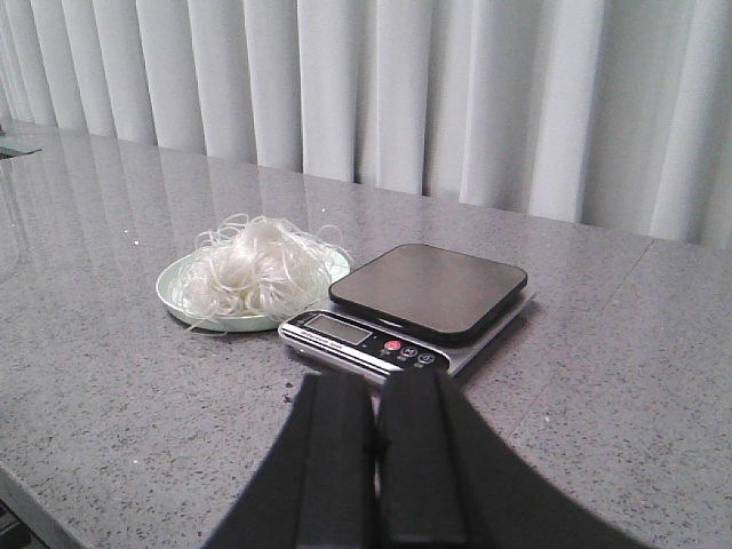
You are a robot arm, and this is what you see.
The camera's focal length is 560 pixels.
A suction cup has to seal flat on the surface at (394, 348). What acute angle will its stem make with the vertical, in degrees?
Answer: 2 deg
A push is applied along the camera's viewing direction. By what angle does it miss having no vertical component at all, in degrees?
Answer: 25 deg
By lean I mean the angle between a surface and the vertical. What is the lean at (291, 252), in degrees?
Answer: 56 deg
